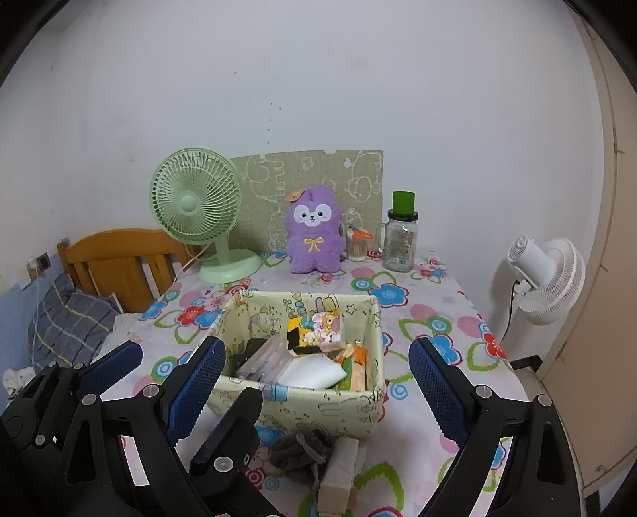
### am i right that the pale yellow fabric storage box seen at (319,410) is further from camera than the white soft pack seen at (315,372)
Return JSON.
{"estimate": false}

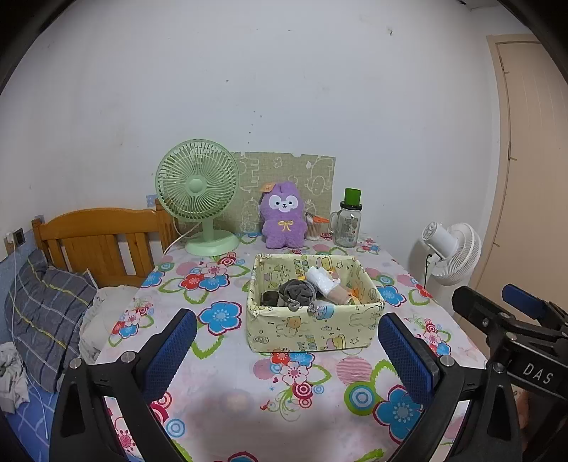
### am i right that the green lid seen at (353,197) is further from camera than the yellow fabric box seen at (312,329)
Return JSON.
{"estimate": true}

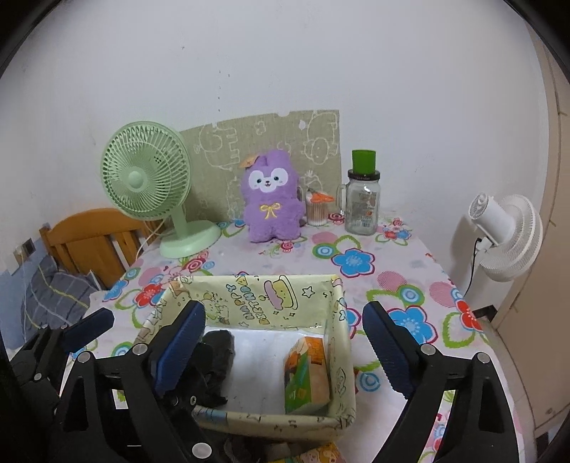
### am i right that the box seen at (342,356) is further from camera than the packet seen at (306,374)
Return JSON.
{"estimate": false}

